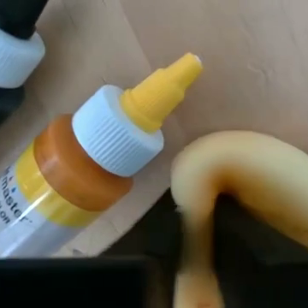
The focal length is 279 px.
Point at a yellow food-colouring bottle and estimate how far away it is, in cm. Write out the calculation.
Pixel: (59, 188)
Opposite edges: (40, 135), (110, 205)
Span in the image = sqrt((110 - 40)**2 + (205 - 135)**2) = 99 px
Actual span ~ 3.1 cm
Distance from the camera = focal length * actual span / span in the image = 279 * 3.1 / 99 = 8.7 cm
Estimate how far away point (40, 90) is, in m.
0.105
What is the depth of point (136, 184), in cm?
11.3
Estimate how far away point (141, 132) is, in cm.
8.1
